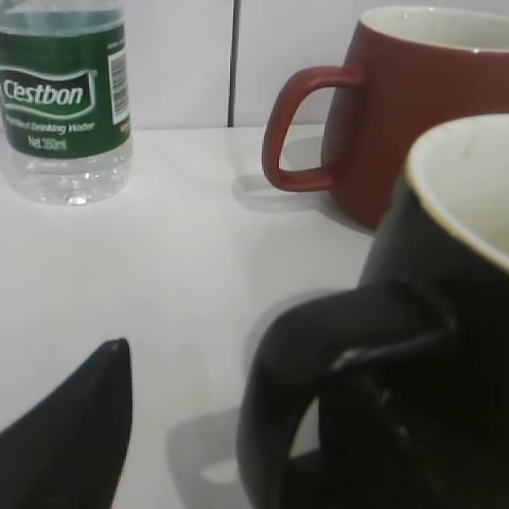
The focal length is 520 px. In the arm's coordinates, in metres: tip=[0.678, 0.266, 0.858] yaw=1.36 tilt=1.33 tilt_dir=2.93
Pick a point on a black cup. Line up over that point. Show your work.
Black cup: pixel (477, 318)
Going straight down, the gripper lands at: (217, 466)
Offset right in the image ≈ 0.038 m
Offset up in the image ≈ -0.020 m, ignoring height (the point only appears above the landing spot because of the viewpoint)
Image right, in the arm's axes = (cos(yaw), sin(yaw)) = (cos(1.36), sin(1.36)) = (0.209, 0.978)
Image up, in the arm's axes = (-sin(yaw), cos(yaw)) = (-0.978, 0.209)
Move = offset right × image right + offset up × image up = 0.038 × (0.209, 0.978) + (-0.020) × (-0.978, 0.209) = (0.028, 0.033) m
Target = tip + move = (0.678, 0.266) + (0.028, 0.033) = (0.706, 0.299) m
Distance to move = √(0.028² + 0.033²) = 0.043 m
Lined up to begin with (within 0.02 m)? 0.043 ≥ 0.02, so no
